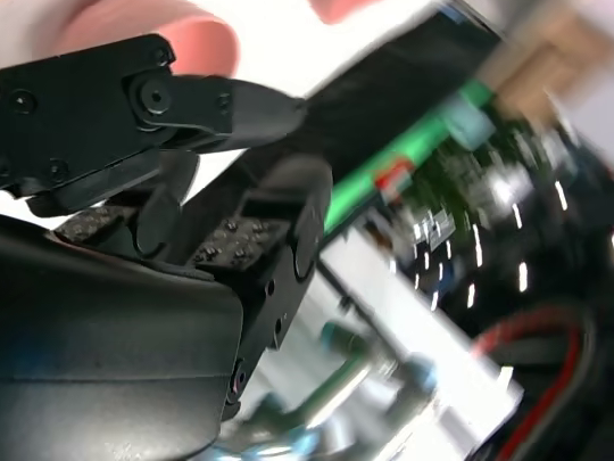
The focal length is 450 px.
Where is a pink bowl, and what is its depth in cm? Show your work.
Location: (202, 40)
Opposite edges: (74, 17), (236, 43)
Span in pixels = sqrt((236 - 74)^2 + (43 - 17)^2) = 164 px
Physical span: about 8.9 cm
Depth = focal length * physical span / span in pixels = 450 * 8.9 / 164 = 24.4 cm
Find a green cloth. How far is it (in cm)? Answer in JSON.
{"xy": [423, 137], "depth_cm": 102.6}
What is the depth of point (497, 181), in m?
3.780
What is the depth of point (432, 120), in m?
1.001
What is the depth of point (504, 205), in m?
3.762
